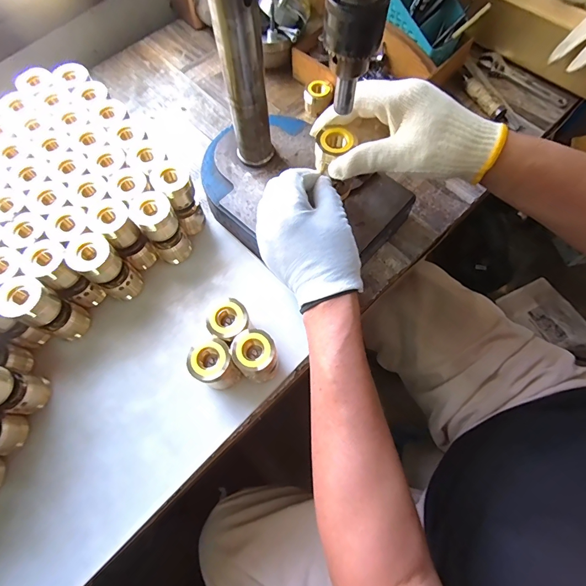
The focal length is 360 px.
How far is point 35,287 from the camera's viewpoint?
343mm

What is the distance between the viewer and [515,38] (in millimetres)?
540

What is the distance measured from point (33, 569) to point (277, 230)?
0.384 meters

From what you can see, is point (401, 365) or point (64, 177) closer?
point (64, 177)

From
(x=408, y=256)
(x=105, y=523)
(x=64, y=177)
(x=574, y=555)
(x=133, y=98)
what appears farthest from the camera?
(x=133, y=98)

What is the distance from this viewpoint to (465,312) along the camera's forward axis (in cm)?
54.3

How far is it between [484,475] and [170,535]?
40.53 inches

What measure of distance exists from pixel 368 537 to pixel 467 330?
0.367m

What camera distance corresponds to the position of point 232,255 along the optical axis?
450 millimetres

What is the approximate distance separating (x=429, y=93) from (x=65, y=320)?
427mm

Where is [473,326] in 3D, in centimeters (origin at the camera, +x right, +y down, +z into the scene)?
(27.2, 5.0, 53.8)

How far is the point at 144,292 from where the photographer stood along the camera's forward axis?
43.5 centimetres

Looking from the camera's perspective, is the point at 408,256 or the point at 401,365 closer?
the point at 408,256

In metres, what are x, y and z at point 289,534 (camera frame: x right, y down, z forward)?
(-0.004, 0.322, 0.474)

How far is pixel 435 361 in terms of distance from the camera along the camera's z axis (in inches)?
22.41

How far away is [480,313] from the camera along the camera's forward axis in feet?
1.798

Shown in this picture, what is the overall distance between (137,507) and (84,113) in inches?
17.20

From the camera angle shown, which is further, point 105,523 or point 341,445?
point 105,523

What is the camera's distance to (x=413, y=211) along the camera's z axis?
1.573ft

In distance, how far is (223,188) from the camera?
0.437m

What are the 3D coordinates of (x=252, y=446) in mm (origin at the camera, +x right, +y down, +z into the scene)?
(-119, 449, 1040)

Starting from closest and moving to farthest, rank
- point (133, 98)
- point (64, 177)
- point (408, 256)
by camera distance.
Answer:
point (64, 177) < point (408, 256) < point (133, 98)

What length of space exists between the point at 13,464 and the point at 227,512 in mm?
265
